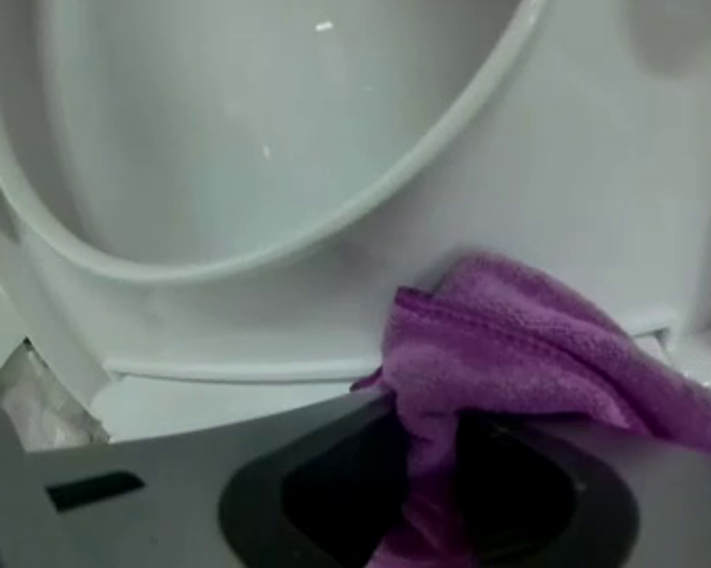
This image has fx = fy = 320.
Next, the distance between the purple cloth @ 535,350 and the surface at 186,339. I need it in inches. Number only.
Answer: 6.5
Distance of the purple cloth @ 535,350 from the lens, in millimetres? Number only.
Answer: 87
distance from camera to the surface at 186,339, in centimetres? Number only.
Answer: 16.9
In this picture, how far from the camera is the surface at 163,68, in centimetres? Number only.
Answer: 13.6
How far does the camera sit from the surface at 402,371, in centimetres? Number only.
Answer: 10.5
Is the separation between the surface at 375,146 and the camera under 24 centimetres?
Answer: Yes
